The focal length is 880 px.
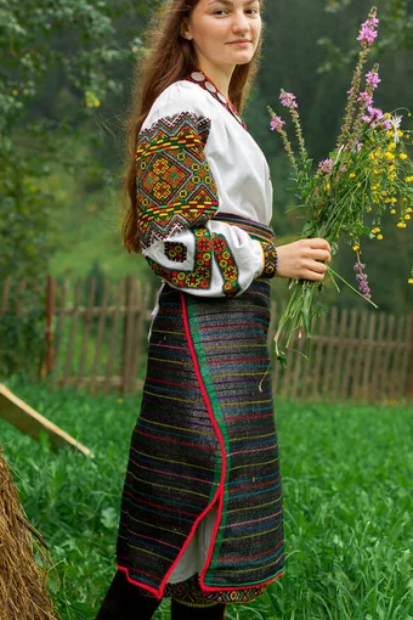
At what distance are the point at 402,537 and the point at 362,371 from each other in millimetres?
9658

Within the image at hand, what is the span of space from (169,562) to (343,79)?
3225 cm

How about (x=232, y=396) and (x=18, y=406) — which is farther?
(x=18, y=406)

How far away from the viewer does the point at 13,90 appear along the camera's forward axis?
21.0 feet

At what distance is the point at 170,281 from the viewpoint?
2054mm

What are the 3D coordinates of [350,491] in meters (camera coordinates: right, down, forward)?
(0.68, 0.85, 4.12)

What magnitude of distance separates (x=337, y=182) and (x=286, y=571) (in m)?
1.42

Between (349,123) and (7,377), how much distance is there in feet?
24.3

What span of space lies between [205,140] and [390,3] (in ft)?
30.7

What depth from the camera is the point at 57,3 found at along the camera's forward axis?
519 cm

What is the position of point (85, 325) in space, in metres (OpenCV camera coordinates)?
(-1.31, 0.17, 9.59)

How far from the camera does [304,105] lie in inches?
1309

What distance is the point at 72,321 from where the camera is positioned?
938cm

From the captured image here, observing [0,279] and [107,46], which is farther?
[0,279]

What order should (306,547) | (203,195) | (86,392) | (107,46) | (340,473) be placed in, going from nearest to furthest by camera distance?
(203,195), (306,547), (340,473), (107,46), (86,392)

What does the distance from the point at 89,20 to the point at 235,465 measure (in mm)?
4097

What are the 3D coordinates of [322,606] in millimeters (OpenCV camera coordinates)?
(368, 937, 2780)

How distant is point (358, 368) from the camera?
12.4 metres

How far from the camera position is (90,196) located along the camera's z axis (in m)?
48.0

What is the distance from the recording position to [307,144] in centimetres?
2971

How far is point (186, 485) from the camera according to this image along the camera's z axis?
2.06 metres

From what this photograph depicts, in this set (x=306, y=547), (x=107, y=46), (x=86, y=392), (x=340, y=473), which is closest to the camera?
(x=306, y=547)
